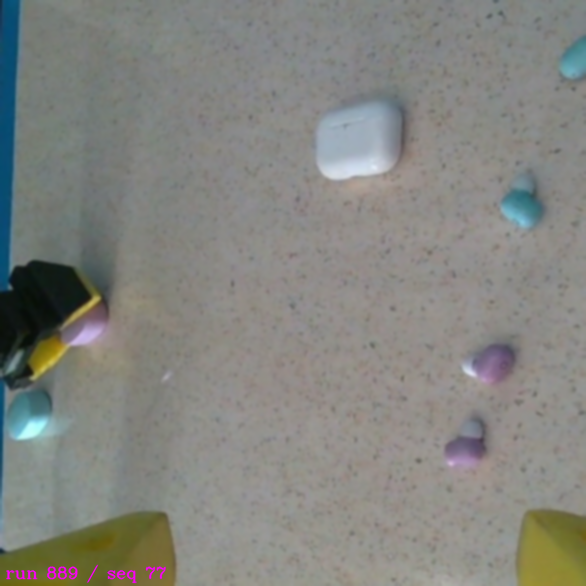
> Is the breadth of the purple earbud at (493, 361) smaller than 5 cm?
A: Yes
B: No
A
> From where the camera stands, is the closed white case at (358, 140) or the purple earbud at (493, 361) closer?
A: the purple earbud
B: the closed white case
A
